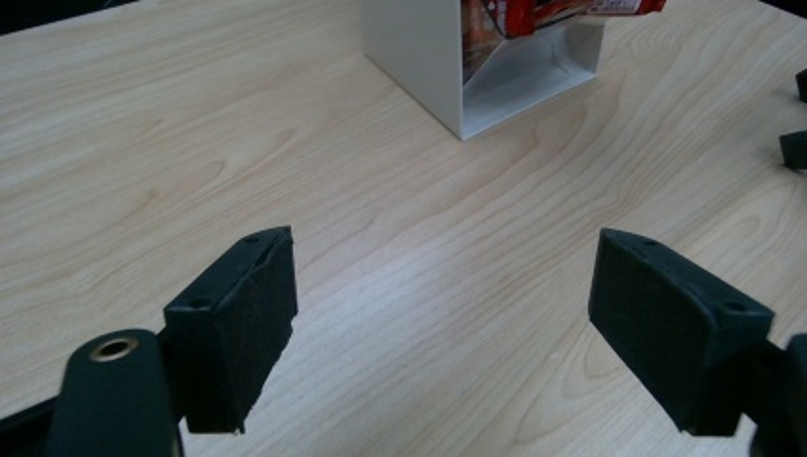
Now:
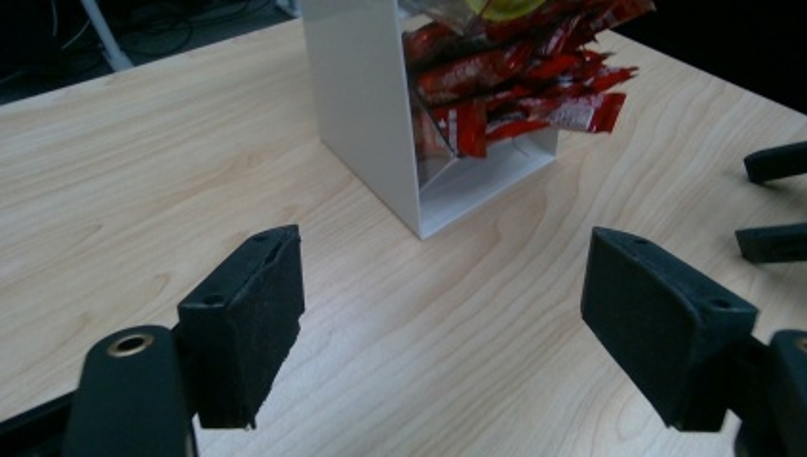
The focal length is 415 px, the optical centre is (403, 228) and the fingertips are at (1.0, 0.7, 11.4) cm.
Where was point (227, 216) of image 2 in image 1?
[276, 115]
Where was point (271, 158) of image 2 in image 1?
[316, 69]
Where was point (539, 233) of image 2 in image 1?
[578, 139]
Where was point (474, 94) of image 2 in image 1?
out of view
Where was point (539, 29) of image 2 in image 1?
out of view
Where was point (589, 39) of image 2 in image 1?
out of view
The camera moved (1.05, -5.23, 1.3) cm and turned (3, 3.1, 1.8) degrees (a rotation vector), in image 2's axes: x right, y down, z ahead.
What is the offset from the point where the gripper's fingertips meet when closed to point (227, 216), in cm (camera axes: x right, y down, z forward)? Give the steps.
In image 1: (276, 115)
Lens distortion: small
With the camera's turn undone = (276, 115) rotated by (-3, -3.1, -1.8) degrees = (250, 141)
Parallax in y = 141 − 216 = -75 px
Pixels from centre = 141 − 228 = -87 px
Depth = (focal length × move down − pixels from centre × move ahead) / parallax = (415 × (-5.23) − (-87) × 1.3) / (-75) = (-2170.45 − (-113.1)) / (-75) = -2057.35 / (-75) = 27.4 cm
Right of the camera ≈ -11.8 cm
Down from the camera ≈ -0.9 cm
Offset = (right, down, depth) − fingertips = (-11.8, -0.9, 27.4) − (1.0, 0.7, 11.4) = (-12.8, -1.6, 16.0) cm
Between the fingers? no
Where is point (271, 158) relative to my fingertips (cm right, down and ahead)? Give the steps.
In image 1: (316, 69)
Lens distortion: small
With the camera's turn undone = (316, 69) rotated by (-3, -3.1, -1.8) degrees = (289, 95)
Parallax in y = 95 − 158 = -63 px
Pixels from centre = 95 − 228 = -133 px
Depth = (focal length × move down − pixels from centre × move ahead) / parallax = (415 × (-5.23) − (-133) × 1.3) / (-63) = (-2170.45 − (-172.9)) / (-63) = -1997.55 / (-63) = 31.7 cm
Right of the camera = (x − centre x) × depth / focal length = (271 − 403) × 31.7 / 415 = -10.1 cm
Down from the camera = (y − centre y) × depth / focal length = (158 − 228) × 31.7 / 415 = -5.3 cm
Offset = (right, down, depth) − fingertips = (-10.1, -5.3, 31.7) − (1.0, 0.7, 11.4) = (-11.1, -6.0, 20.3) cm
Between the fingers? no
